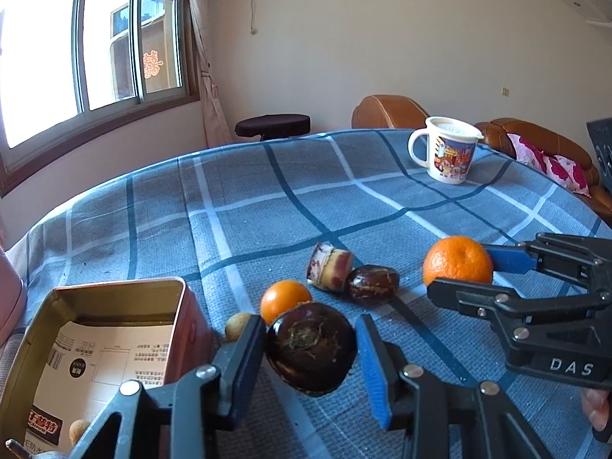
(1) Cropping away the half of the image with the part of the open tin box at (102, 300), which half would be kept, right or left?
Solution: Right
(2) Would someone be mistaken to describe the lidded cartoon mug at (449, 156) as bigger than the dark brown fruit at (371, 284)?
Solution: No
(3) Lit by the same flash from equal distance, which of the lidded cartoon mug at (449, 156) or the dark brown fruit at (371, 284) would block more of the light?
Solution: The lidded cartoon mug
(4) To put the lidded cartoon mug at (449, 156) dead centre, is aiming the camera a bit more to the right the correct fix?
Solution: Yes
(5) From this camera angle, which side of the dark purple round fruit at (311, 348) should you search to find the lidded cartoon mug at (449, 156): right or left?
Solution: Right
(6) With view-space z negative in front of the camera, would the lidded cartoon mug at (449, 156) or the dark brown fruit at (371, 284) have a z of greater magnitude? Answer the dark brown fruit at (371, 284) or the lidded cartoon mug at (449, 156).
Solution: The lidded cartoon mug
